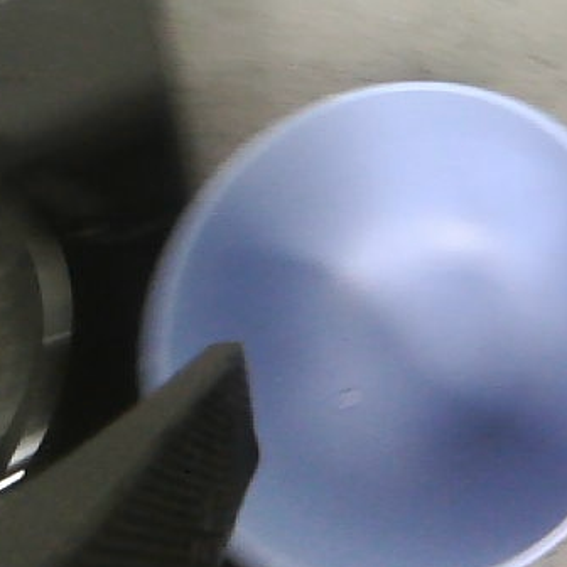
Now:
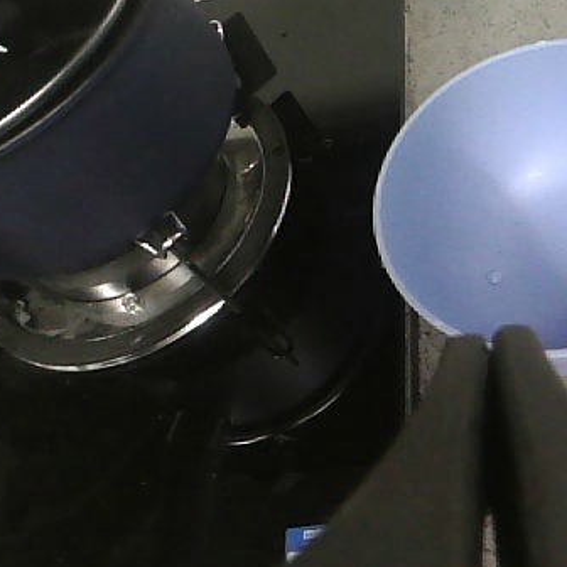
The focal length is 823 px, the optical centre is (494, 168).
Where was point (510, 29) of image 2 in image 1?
[305, 29]
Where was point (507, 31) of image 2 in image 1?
[301, 32]
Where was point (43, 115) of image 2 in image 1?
out of view
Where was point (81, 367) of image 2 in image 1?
out of view
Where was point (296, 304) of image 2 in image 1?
hidden
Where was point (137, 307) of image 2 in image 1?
out of view
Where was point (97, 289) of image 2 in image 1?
out of view
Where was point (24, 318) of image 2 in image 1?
out of view
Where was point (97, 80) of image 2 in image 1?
out of view
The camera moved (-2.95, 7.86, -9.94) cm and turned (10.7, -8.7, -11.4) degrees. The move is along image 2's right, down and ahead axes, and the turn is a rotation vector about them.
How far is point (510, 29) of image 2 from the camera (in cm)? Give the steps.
Match in image 1: (305, 29)
Lens distortion: small
Without the rotation = (305, 29) rotated by (-10.7, 8.7, 11.4) degrees = (450, 164)
Shift in y = 164 - 29 = 135 px
Pixels from centre = 164 - 168 = -4 px
Depth = (focal length · move down - pixels from centre · move ahead) / shift = (823 · 7.86 - (-4) · (-9.94)) / 135 = (6468.78 - 39.76) / 135 = 6429.02 / 135 = 47.6 cm
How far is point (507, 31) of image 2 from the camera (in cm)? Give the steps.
Match in image 1: (301, 32)
Lens distortion: small
Without the rotation = (301, 32) rotated by (-10.7, 8.7, 11.4) degrees = (445, 166)
Shift in y = 166 - 31 = 135 px
Pixels from centre = 166 - 168 = -2 px
Depth = (focal length · move down - pixels from centre · move ahead) / shift = (823 · 7.86 - (-2) · (-9.94)) / 135 = (6468.78 - 19.88) / 135 = 6448.9 / 135 = 47.8 cm
